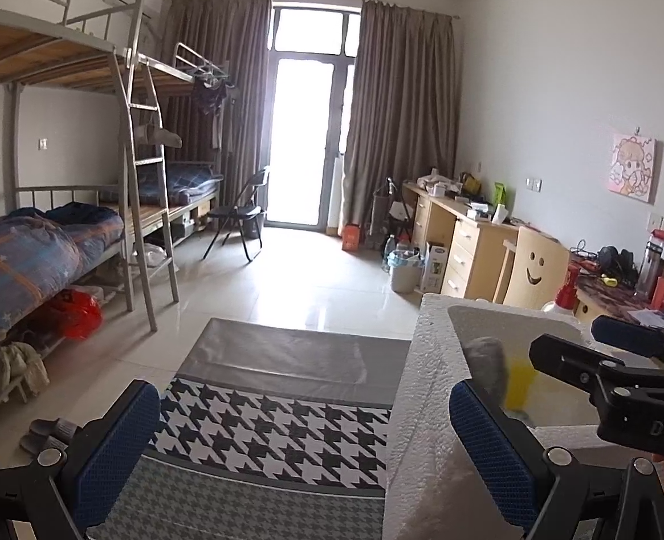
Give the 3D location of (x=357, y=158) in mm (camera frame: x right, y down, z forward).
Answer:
(278, -1186, 3607)

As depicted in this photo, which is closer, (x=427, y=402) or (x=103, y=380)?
(x=427, y=402)

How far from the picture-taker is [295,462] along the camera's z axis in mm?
295

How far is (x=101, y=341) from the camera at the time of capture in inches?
59.79

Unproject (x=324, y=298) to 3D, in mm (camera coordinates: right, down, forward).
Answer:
(-55, 199, 2445)

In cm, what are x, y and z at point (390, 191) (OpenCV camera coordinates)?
(56.4, -74.1, 326.2)

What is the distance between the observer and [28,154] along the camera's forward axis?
5.404 ft

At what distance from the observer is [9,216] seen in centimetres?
137.4

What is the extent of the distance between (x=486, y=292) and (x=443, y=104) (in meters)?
2.478

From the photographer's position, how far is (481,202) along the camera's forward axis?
2783mm

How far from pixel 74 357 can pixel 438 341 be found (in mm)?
1762

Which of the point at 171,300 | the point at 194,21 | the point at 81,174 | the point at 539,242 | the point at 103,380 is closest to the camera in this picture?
the point at 539,242

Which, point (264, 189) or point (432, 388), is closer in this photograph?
point (432, 388)

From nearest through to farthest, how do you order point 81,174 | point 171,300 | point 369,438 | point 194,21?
point 369,438 → point 171,300 → point 81,174 → point 194,21

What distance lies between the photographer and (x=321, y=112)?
3.592 m

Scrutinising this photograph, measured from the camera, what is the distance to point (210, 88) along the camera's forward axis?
2.452 meters

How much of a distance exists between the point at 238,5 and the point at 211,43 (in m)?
0.539

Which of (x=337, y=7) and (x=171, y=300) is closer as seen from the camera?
(x=171, y=300)

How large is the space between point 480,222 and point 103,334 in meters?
2.119

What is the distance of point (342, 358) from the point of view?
47.4 cm

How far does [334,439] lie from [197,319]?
1777 millimetres

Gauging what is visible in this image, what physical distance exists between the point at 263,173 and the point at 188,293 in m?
1.178

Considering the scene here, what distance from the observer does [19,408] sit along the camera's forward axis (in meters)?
0.924
